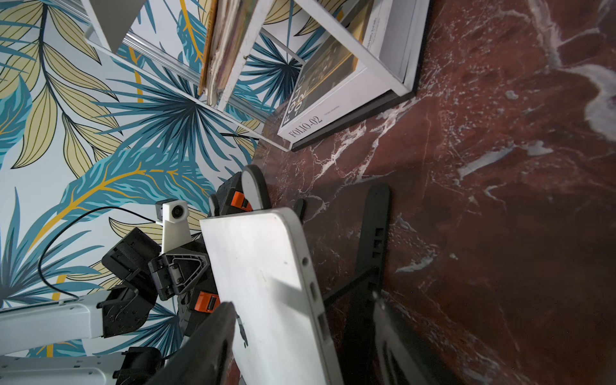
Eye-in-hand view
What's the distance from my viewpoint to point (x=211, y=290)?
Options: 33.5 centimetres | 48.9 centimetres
48.9 centimetres
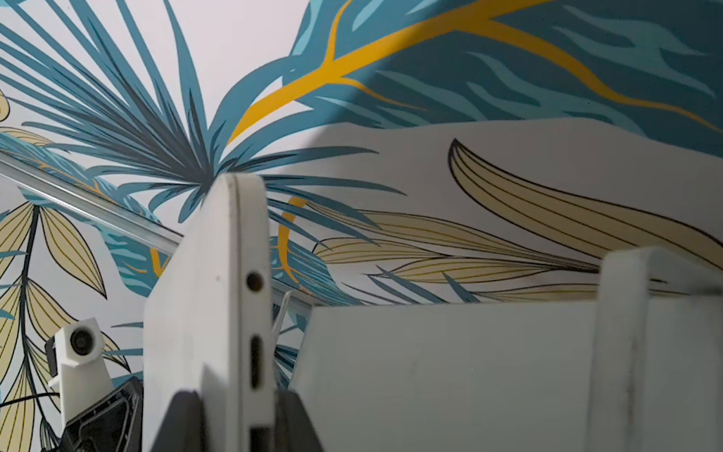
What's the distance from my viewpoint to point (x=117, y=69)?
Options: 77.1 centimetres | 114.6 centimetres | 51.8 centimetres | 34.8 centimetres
34.8 centimetres
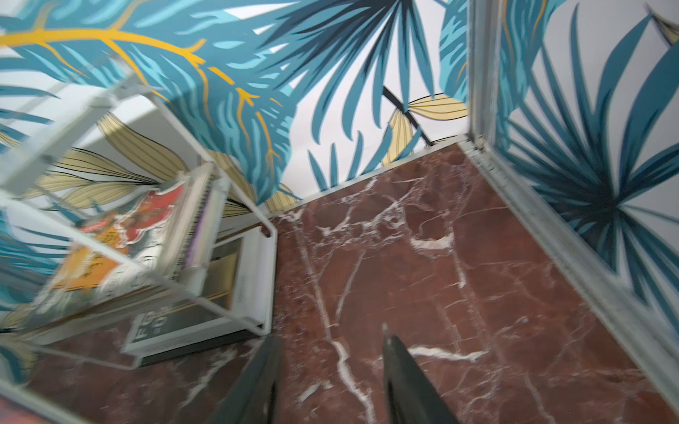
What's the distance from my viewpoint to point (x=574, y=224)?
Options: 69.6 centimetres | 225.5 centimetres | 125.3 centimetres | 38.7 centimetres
38.7 centimetres
